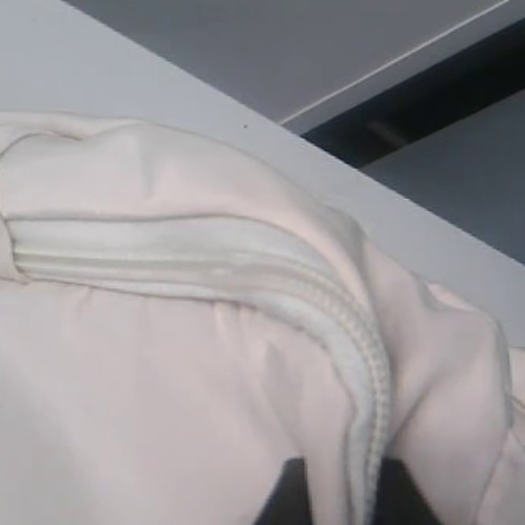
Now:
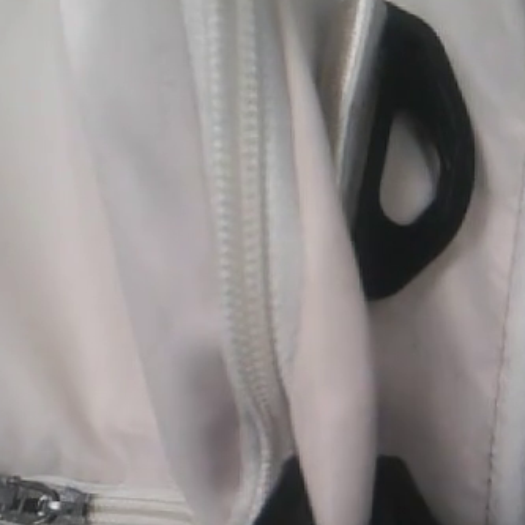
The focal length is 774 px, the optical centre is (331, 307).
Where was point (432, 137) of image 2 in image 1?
out of view
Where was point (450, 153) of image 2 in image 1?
out of view
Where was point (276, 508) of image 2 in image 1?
on the gripper
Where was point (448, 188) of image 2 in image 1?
out of view
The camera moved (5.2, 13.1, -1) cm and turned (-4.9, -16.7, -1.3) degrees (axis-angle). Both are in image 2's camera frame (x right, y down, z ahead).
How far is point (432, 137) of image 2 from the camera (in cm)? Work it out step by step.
Same point in image 1: out of view, so can't triangulate
Depth by eye ≈ 13.4 cm
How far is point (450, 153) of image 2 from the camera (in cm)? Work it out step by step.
Same point in image 1: out of view, so can't triangulate
Depth by eye ≈ 13.1 cm
